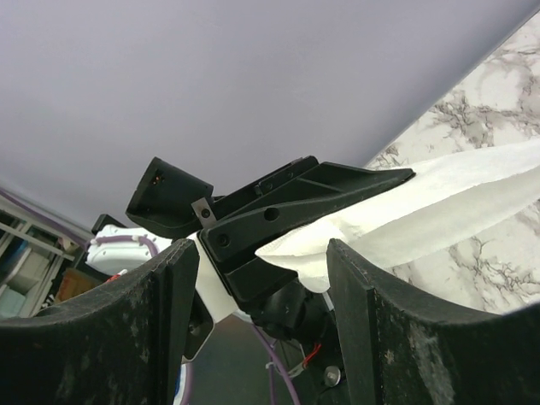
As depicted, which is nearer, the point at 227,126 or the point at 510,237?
the point at 510,237

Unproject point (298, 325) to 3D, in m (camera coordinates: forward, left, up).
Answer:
(0.502, -0.043, -0.186)

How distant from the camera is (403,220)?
5.32 inches

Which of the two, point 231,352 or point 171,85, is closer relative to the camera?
point 171,85

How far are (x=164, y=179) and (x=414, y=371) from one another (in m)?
0.248

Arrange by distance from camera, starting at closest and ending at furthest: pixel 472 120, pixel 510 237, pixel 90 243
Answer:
pixel 510 237 → pixel 90 243 → pixel 472 120

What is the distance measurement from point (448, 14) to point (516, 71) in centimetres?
16.9

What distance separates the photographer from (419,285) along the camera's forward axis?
484mm

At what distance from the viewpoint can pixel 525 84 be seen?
53.4 centimetres

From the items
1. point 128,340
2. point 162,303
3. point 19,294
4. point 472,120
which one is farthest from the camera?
point 19,294

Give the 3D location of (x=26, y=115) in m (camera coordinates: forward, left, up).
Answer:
(0.569, 0.414, 0.148)

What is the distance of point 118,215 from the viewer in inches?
27.62

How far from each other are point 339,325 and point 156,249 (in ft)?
1.055

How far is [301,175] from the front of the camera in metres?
0.230

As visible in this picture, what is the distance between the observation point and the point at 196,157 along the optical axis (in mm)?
674

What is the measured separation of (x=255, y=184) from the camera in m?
0.234

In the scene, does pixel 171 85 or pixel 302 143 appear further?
pixel 302 143

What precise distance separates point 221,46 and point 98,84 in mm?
218

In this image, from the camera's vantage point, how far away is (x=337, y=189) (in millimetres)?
199

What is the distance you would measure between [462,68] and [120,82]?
668 mm

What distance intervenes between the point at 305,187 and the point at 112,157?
0.531m

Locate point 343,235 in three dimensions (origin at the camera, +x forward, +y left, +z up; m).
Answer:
(0.151, -0.033, -0.015)

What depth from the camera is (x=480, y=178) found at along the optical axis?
0.397 ft
